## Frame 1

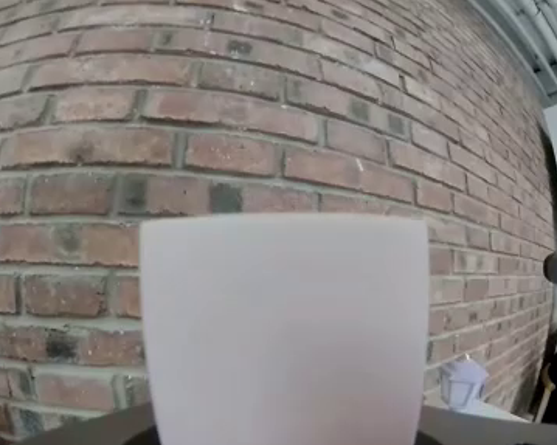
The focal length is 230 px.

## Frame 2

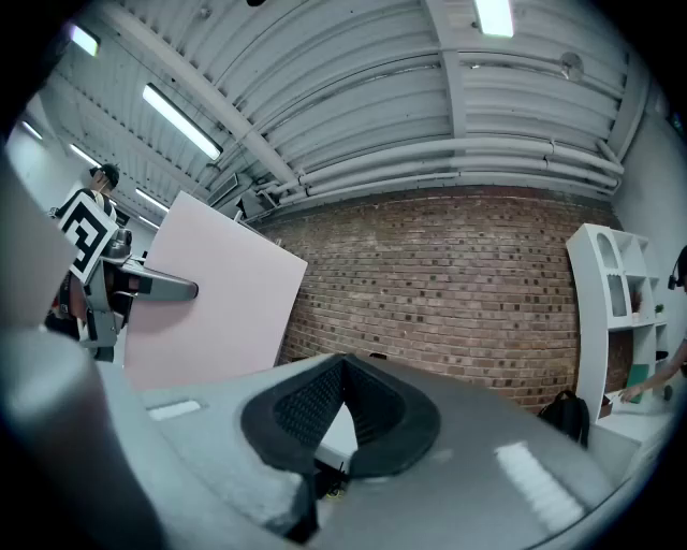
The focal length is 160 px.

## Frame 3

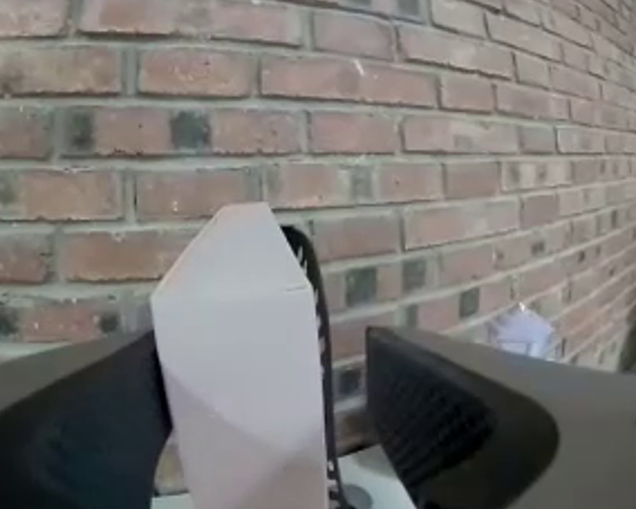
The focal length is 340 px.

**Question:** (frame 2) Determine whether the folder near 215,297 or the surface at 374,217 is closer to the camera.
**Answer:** The folder near 215,297 sits closer.

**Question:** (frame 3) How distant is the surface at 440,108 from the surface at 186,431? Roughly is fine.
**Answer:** About 0.44 m.

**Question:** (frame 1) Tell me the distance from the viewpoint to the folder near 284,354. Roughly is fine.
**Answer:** It's 0.04 m away.

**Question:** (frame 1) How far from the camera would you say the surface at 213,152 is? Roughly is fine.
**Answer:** The depth is 0.28 m.

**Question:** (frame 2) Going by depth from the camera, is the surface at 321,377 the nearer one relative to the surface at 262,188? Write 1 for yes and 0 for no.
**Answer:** 1

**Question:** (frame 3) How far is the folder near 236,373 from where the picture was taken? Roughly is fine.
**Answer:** Its depth is about 0.09 m.

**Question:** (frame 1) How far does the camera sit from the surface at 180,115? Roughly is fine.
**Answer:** Looks like 0.28 m.

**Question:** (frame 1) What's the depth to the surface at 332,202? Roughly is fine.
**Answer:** About 0.32 m from the camera.

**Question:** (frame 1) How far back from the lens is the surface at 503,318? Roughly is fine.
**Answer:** It's roughly 0.46 m from the lens.

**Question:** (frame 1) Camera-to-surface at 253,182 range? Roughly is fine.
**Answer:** Roughly 0.29 m from the viewpoint.

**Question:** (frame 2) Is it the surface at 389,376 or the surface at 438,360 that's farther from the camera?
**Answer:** The surface at 438,360.

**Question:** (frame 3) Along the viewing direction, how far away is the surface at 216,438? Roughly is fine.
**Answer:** The depth is 0.09 m.

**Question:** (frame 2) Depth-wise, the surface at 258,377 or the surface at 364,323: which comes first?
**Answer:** The surface at 258,377 is nearer the lens.

